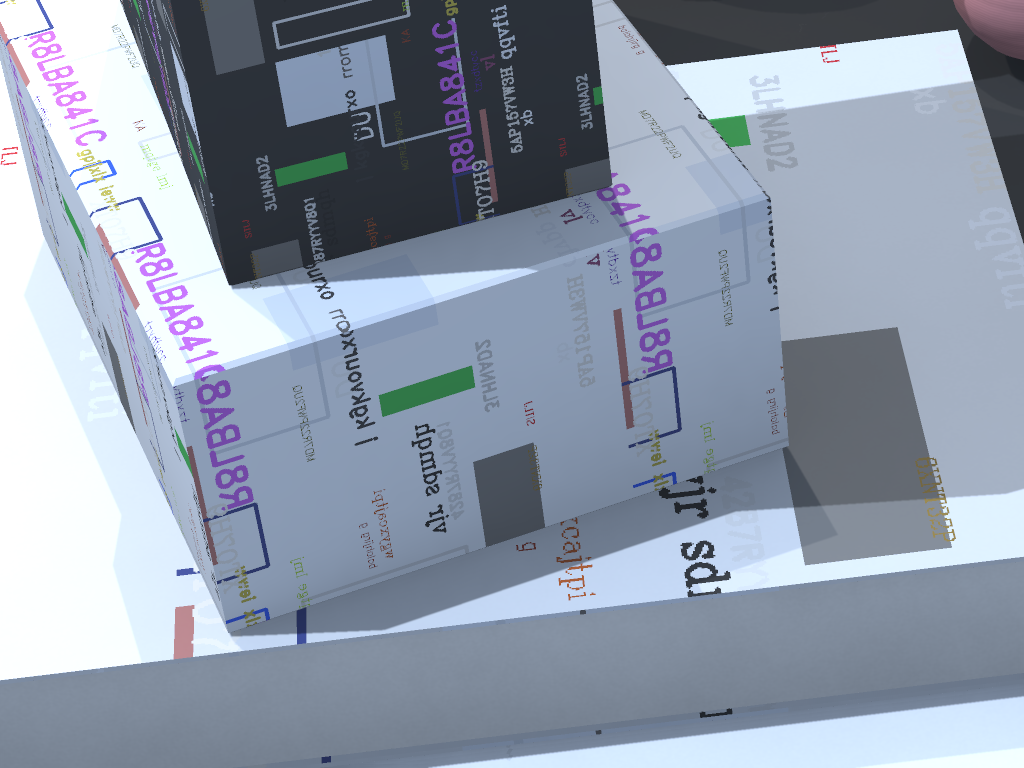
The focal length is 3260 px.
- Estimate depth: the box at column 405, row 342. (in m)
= 0.521
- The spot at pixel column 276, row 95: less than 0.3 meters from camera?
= no
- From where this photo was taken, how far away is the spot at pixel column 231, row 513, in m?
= 0.528
